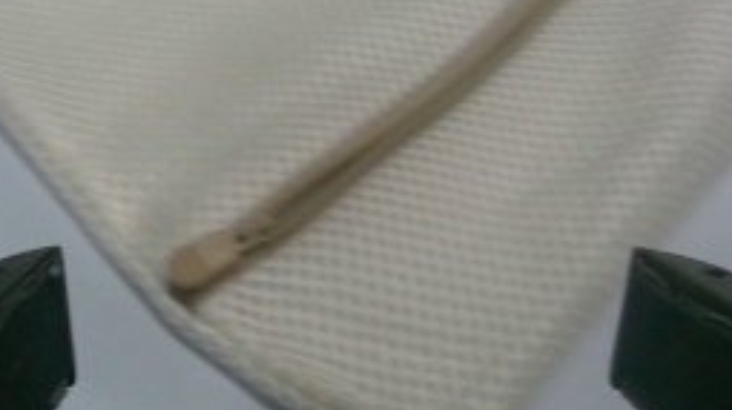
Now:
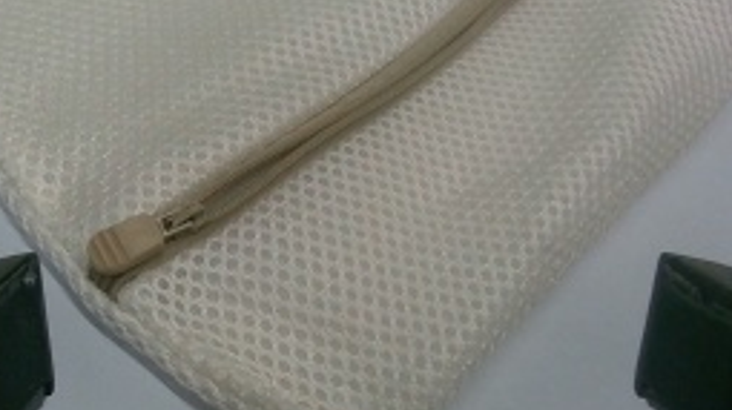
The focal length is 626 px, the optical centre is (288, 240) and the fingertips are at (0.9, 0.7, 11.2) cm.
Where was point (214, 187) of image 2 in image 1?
[283, 200]
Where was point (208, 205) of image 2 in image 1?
[279, 218]
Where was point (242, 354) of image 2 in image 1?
[320, 360]
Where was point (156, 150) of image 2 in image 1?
[224, 167]
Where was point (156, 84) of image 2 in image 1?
[218, 104]
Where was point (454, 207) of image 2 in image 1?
[520, 207]
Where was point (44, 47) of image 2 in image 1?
[109, 74]
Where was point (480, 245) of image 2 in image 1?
[549, 243]
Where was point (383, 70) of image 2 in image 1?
[439, 75]
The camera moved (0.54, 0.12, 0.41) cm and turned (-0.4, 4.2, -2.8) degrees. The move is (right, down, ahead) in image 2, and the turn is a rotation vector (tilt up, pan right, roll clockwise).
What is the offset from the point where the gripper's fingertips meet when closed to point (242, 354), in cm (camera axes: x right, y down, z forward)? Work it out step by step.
Same point in image 1: (320, 360)
Lens distortion: small
Without the rotation = (320, 360) rotated by (0.4, -4.2, 2.8) degrees = (268, 356)
Disparity in x = 268 - 242 = 26 px
Pixels from centre = 268 - 288 = -20 px
Depth = (focal length × move right - pixels from centre × move ahead) / disparity = (626 × 0.54 - (-20) × 0.41) / 26 = (338.04 - (-8.2)) / 26 = 346.24 / 26 = 13.3 cm
Right of the camera = (x - centre x) × depth / focal length = (242 - 288) × 13.3 / 626 = -1.0 cm
Down from the camera = (y - centre y) × depth / focal length = (354 - 240) × 13.3 / 626 = 2.4 cm
From the fingertips = (right, down, depth) - fingertips = (-1.0, 2.4, 13.3) - (0.9, 0.7, 11.2) = (-1.9, 1.7, 2.1) cm
Between the fingers? no
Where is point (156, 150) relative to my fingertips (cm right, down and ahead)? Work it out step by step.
Same point in image 1: (224, 167)
Lens distortion: small
Without the rotation = (224, 167) rotated by (0.4, -4.2, 2.8) degrees = (181, 158)
Disparity in x = 181 - 156 = 25 px
Pixels from centre = 181 - 288 = -107 px
Depth = (focal length × move right - pixels from centre × move ahead) / disparity = (626 × 0.54 - (-107) × 0.41) / 25 = (338.04 - (-43.87)) / 25 = 381.91 / 25 = 15.3 cm
Right of the camera = (x - centre x) × depth / focal length = (156 - 288) × 15.3 / 626 = -3.2 cm
Down from the camera = (y - centre y) × depth / focal length = (150 - 240) × 15.3 / 626 = -2.2 cm
From the fingertips = (right, down, depth) - fingertips = (-3.2, -2.2, 15.3) - (0.9, 0.7, 11.2) = (-4.1, -2.9, 4.1) cm
Between the fingers? no
